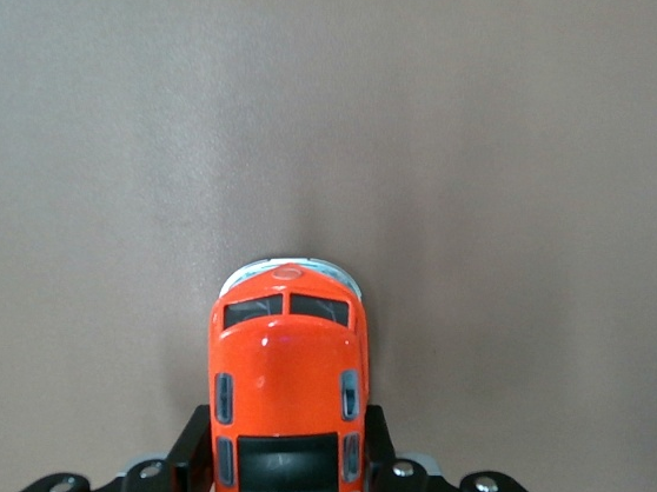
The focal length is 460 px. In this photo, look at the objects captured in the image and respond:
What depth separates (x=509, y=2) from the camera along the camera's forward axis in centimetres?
15.7

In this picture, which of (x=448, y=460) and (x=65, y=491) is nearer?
(x=65, y=491)

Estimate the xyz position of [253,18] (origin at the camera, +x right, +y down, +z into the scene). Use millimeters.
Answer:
(-25, -77, 154)

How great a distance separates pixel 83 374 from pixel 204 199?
0.078m

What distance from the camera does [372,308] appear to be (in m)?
0.164

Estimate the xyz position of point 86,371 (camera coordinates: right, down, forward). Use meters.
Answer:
(-0.087, 0.045, 0.161)

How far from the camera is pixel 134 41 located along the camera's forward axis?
0.153 m

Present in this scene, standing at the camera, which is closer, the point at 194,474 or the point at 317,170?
the point at 194,474

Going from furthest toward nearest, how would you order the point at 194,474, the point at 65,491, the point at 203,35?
the point at 203,35
the point at 194,474
the point at 65,491

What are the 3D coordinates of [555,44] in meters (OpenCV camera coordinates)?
(0.078, -0.069, 0.159)

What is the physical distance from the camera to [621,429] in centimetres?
17.1

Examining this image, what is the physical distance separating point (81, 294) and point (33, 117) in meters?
0.063

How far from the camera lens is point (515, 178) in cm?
16.2

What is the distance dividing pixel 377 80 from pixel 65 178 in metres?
0.113

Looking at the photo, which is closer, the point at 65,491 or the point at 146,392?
the point at 65,491

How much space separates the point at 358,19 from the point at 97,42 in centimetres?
8.9

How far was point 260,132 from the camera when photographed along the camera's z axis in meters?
0.157

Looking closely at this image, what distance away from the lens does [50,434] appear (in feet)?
0.531

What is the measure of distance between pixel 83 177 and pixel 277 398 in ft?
0.335

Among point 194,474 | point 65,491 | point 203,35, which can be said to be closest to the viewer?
point 65,491

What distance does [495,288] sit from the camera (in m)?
0.165

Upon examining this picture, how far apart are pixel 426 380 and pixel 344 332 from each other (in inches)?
2.16

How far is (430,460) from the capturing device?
142 millimetres
